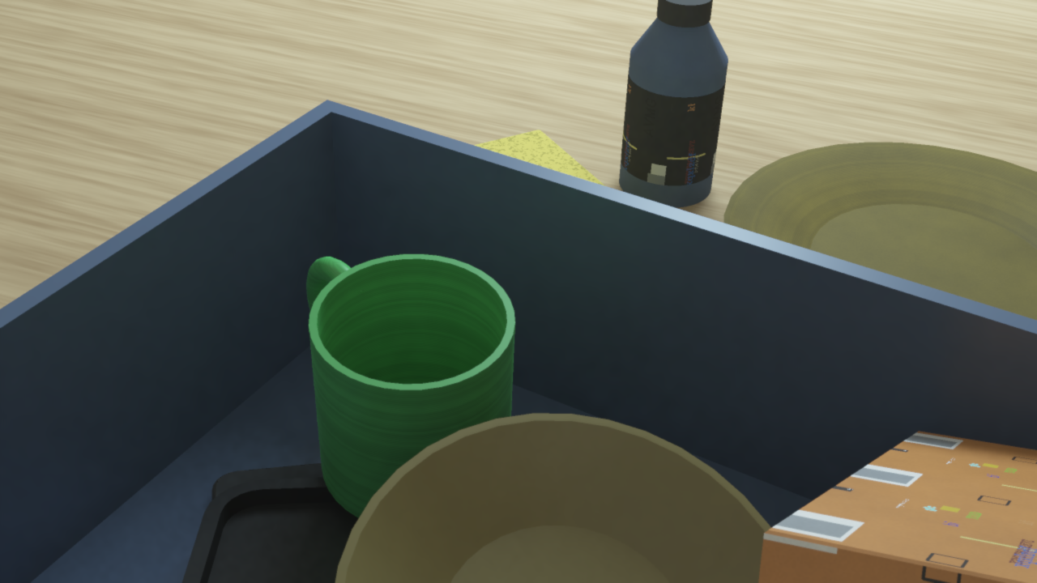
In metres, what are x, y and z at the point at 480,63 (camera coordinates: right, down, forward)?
(-0.026, -0.159, 0.933)

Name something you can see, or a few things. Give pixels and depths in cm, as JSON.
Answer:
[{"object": "bottle", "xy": [673, 106], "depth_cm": 74.6}]

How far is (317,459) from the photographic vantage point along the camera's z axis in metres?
0.59

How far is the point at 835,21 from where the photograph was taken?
1.01 meters

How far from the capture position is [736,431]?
0.58 m

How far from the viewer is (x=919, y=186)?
79.6cm

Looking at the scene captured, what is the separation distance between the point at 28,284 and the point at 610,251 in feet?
1.06

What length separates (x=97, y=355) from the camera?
20.57 inches

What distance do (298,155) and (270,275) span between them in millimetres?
57

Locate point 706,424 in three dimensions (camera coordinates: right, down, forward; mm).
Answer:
(83, 59, 592)

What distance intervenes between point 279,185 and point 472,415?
0.16 m

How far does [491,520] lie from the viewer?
17.87 inches

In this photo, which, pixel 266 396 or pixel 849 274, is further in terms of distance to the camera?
pixel 266 396

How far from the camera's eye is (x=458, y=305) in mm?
545

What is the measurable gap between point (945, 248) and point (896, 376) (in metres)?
0.25

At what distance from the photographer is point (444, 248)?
2.032ft

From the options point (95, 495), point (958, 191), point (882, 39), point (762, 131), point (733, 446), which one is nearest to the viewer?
point (95, 495)

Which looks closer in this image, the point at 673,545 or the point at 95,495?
the point at 673,545
